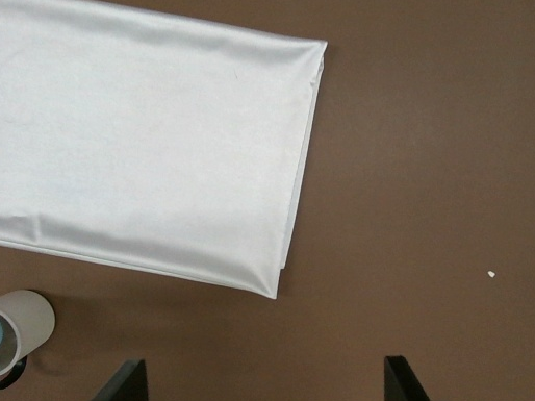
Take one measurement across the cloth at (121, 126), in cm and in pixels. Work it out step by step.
Actual span ≈ 34.6 cm
Edge pixels: (97, 262), (142, 10)
Span in the image = √((142 − 97)² + (262 − 10)²) = 256 px
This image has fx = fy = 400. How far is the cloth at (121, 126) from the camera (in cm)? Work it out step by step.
Depth = focal length × actual span ÷ span in the image = 400 × 34.6 ÷ 256 = 54.1 cm
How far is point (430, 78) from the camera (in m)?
0.54
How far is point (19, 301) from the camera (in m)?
0.53
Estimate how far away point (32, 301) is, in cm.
54.5
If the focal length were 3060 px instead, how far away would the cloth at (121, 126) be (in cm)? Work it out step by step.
Depth = focal length × actual span ÷ span in the image = 3060 × 34.6 ÷ 256 = 413.6 cm
